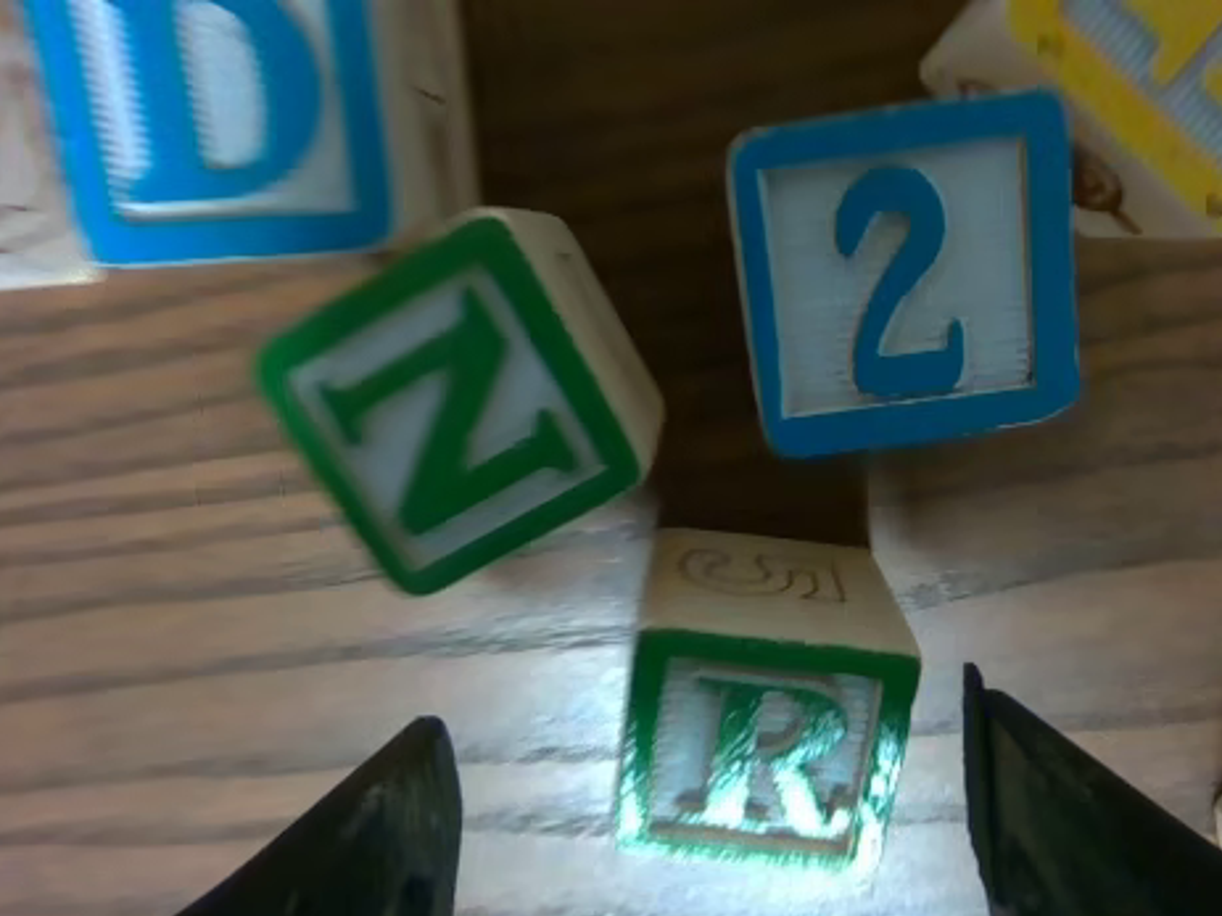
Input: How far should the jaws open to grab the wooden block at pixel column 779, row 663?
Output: Probably around 29mm.
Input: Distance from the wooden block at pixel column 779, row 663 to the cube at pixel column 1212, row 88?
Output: approx 65mm
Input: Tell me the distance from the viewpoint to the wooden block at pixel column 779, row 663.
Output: 88mm, roughly.
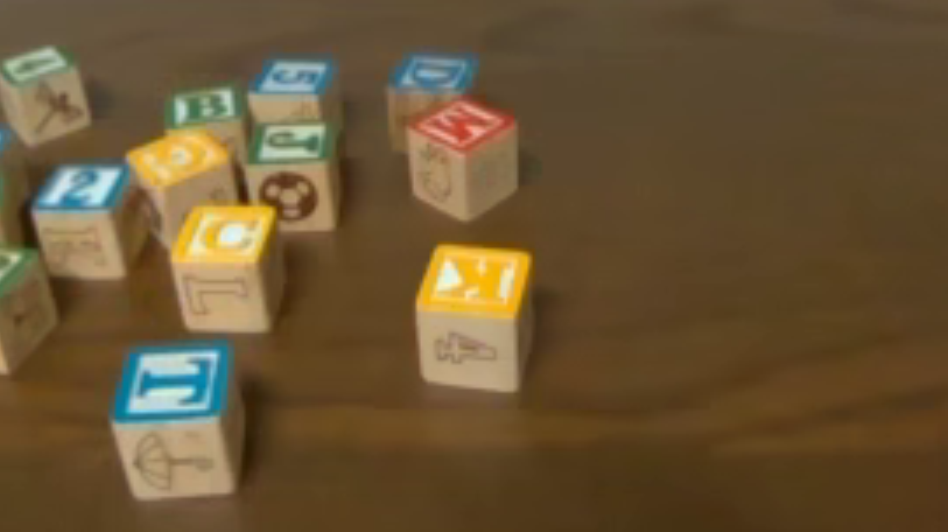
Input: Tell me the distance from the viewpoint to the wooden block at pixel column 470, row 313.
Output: 329mm, roughly.
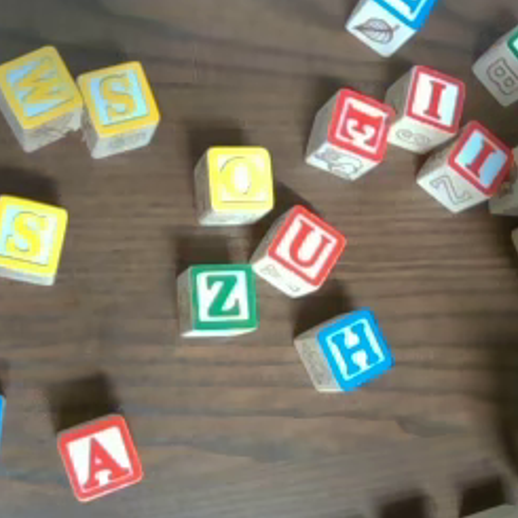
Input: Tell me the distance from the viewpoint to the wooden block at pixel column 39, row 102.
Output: 298mm, roughly.
